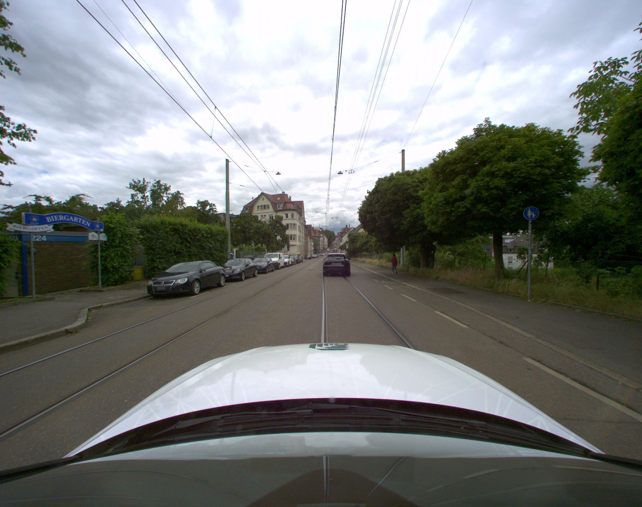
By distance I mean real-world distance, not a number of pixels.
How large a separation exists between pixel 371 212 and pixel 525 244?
40.1 feet

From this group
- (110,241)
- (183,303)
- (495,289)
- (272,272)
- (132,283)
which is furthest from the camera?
(272,272)

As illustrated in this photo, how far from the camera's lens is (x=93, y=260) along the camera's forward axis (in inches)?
406

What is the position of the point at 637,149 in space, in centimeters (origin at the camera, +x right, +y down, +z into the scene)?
(480, -156, 370)

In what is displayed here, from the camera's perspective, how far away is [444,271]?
1429cm

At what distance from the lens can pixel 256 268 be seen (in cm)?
1821

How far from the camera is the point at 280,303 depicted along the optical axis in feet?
25.5

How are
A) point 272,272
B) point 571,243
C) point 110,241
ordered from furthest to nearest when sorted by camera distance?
point 272,272 > point 571,243 > point 110,241

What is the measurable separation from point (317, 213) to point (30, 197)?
72.0 ft

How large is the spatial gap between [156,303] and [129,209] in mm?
72982

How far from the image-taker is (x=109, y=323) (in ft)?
18.7

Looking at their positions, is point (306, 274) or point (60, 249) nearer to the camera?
point (60, 249)

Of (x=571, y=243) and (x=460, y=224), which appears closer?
(x=460, y=224)

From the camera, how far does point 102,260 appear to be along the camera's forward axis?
1039 cm

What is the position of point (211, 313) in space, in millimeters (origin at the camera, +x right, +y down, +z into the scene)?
(-3009, 1612, 6346)

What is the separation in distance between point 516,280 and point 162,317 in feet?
37.6

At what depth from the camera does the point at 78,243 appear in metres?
11.7

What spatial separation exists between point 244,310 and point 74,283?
11.0 metres

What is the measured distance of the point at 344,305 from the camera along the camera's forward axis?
7.22 meters

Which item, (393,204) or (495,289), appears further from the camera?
(393,204)

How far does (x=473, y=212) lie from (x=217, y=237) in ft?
61.7

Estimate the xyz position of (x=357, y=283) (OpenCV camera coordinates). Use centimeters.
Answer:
(174, 166, 1297)

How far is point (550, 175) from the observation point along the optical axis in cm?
735
